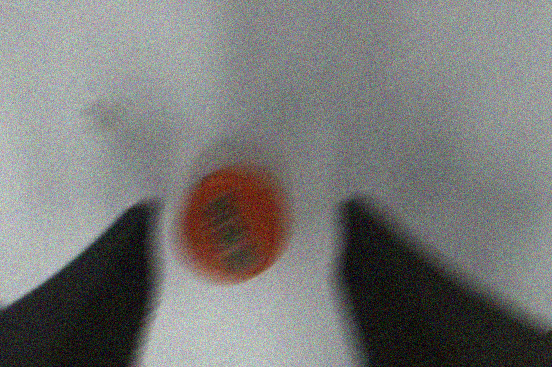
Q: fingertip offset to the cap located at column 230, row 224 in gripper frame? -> 0.005 meters to the left / 0.006 meters up / 0.004 meters back
